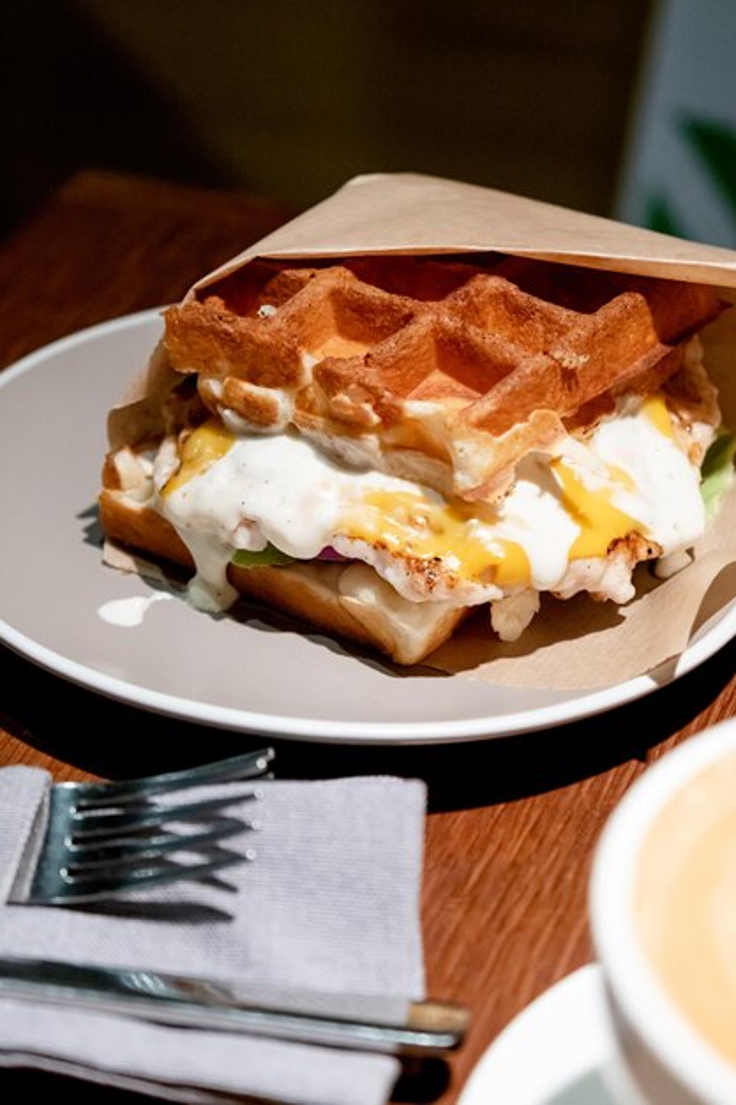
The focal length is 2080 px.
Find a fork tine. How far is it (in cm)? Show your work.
Pixel: (177, 779)
Endpoints: (60, 786), (272, 758)
Size in the image = √((272 - 60)² + (786 - 758)²) = 214 px
Actual size ≈ 4.3 cm
Distance = focal length · actual size / size in the image = 2080 · 4.3 / 214 = 41.8 cm
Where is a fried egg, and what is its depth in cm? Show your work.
Pixel: (435, 526)
Endpoints: (159, 511), (699, 511)
Size in the image = 699 - 159 = 540 px
Actual size ≈ 12.6 cm
Distance = focal length · actual size / size in the image = 2080 · 12.6 / 540 = 48.5 cm
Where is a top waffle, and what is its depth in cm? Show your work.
Pixel: (431, 353)
Endpoints: (172, 359), (680, 353)
Size in the image = √((680 - 172)² + (359 - 353)²) = 508 px
Actual size ≈ 12.2 cm
Distance = focal length · actual size / size in the image = 2080 · 12.2 / 508 = 50.0 cm
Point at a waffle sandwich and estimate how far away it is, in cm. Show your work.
Pixel: (422, 442)
Endpoints: (105, 468), (719, 415)
Size in the image = √((719 - 105)² + (468 - 415)²) = 616 px
Actual size ≈ 14.7 cm
Distance = focal length · actual size / size in the image = 2080 · 14.7 / 616 = 49.6 cm
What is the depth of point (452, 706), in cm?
45.9
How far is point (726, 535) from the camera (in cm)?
51.9
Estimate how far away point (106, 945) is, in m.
0.391
